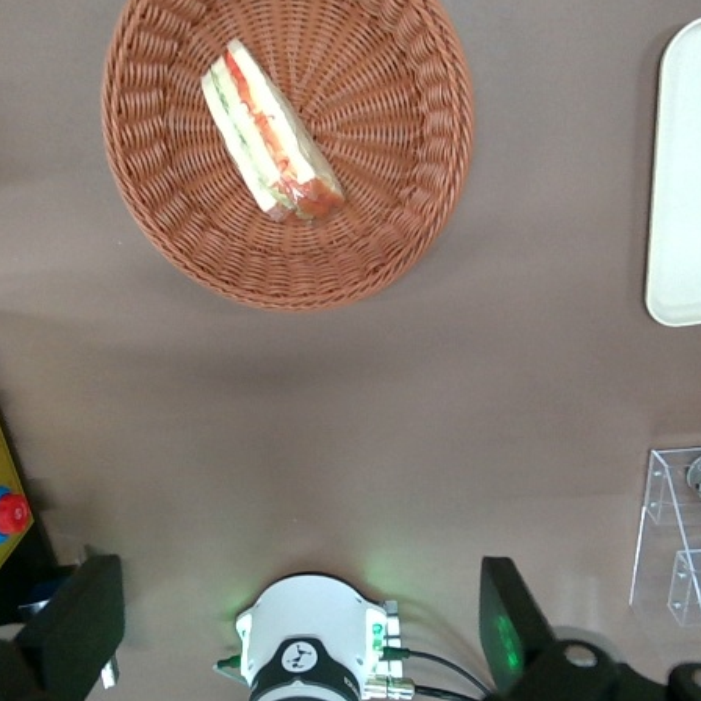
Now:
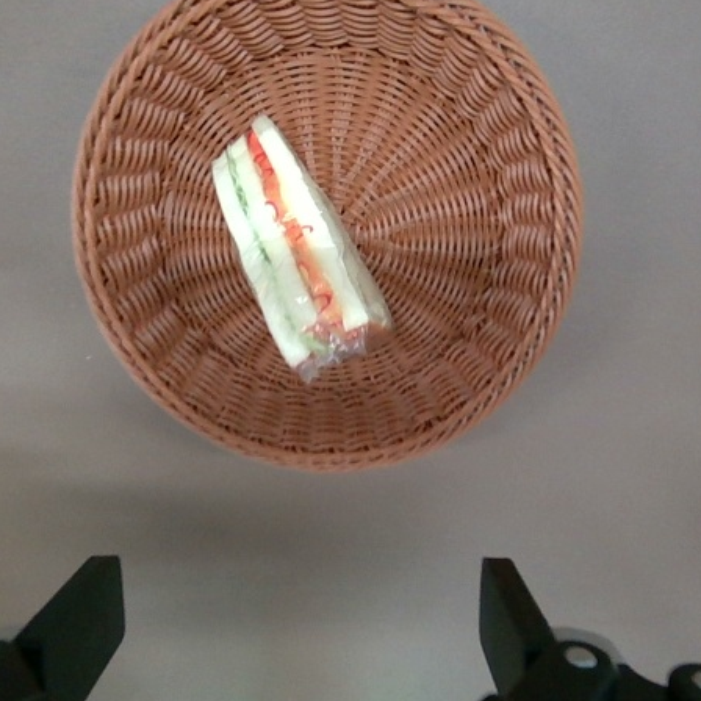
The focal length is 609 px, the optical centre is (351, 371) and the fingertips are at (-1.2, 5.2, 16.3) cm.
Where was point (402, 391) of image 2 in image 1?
[358, 250]
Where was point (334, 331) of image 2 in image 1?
[292, 185]
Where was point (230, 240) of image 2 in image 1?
[219, 138]
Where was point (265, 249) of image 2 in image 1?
[242, 135]
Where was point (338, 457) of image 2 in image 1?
[311, 299]
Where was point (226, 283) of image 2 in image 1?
[218, 174]
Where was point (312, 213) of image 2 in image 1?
[273, 107]
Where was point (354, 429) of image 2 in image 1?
[322, 279]
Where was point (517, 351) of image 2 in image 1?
[435, 207]
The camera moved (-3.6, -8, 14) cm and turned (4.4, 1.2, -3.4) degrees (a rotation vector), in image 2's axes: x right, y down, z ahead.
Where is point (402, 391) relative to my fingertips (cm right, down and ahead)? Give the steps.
Match in image 1: (358, 250)
Lens distortion: small
Without the rotation = (358, 250) rotated by (-4.4, -1.2, 3.4) degrees = (351, 298)
Disparity in y = 298 − 391 = -93 px
Pixels from centre = 298 − 371 = -73 px
Depth = (focal length × move down − pixels from centre × move ahead) ÷ disparity = (609 × (-8) − (-73) × 14) ÷ (-93) = (-4872 − (-1022)) ÷ (-93) = -3850 ÷ (-93) = 41.4 cm
Right of the camera = (x − centre x) × depth ÷ focal length = (402 − 351) × 41.4 ÷ 609 = 3.5 cm
Down from the camera = (y − centre y) × depth ÷ focal length = (391 − 371) × 41.4 ÷ 609 = 1.4 cm
From the fingertips = (right, down, depth) − fingertips = (3.5, 1.4, 41.4) − (-1.2, 5.2, 16.3) = (4.7, -3.8, 25.1) cm
Would the fingertips close on that exact spot? no
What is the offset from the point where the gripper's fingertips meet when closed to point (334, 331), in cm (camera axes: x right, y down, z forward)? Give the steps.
Match in image 1: (292, 185)
Lens distortion: small
Without the rotation = (292, 185) rotated by (-4.4, -1.2, 3.4) degrees = (290, 231)
Disparity in y = 231 − 331 = -100 px
Pixels from centre = 231 − 371 = -140 px
Depth = (focal length × move down − pixels from centre × move ahead) ÷ disparity = (609 × (-8) − (-140) × 14) ÷ (-100) = (-4872 − (-1960)) ÷ (-100) = -2912 ÷ (-100) = 29.1 cm
Right of the camera = (x − centre x) × depth ÷ focal length = (334 − 351) × 29.1 ÷ 609 = -0.8 cm
Down from the camera = (y − centre y) × depth ÷ focal length = (331 − 371) × 29.1 ÷ 609 = -1.9 cm
From the fingertips = (right, down, depth) − fingertips = (-0.8, -1.9, 29.1) − (-1.2, 5.2, 16.3) = (0.4, -7.1, 12.8) cm
Would the fingertips close on that exact spot? no
